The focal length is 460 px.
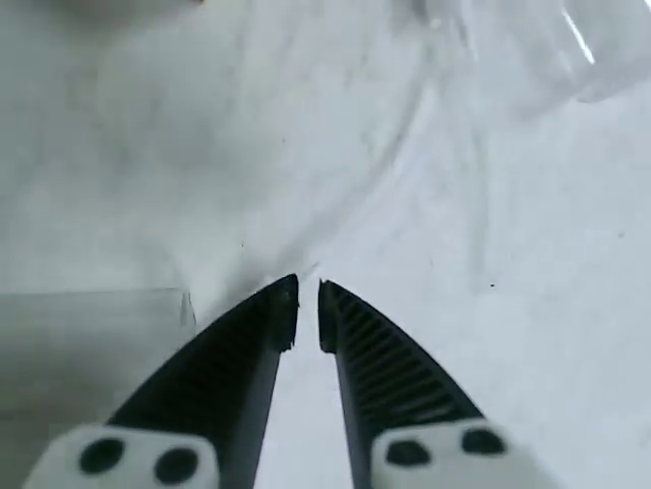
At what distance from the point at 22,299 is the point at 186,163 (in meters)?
0.078

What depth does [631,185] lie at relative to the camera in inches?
7.96

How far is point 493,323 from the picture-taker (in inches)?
7.72

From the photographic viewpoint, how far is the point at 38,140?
16.5 cm

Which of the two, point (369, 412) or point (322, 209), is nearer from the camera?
point (369, 412)

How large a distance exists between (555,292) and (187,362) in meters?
0.161

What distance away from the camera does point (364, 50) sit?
18.2cm

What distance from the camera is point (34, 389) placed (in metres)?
0.170

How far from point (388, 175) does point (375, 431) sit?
4.76 inches

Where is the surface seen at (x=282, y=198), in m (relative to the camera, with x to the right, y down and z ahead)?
(-0.021, -0.018, 0.181)

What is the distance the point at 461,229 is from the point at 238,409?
0.131 metres

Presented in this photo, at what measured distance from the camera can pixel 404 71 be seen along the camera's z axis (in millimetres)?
185

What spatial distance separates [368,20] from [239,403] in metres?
0.155

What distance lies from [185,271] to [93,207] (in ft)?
0.133

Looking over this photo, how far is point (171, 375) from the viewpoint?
95 millimetres

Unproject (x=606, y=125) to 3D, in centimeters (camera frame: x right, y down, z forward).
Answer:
(11.8, -5.1, 20.0)

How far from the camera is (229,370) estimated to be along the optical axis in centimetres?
9.9

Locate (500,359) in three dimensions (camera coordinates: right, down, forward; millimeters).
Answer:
(72, 49, 198)

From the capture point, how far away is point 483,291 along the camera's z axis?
195 mm

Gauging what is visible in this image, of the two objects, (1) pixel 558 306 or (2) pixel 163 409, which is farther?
(1) pixel 558 306
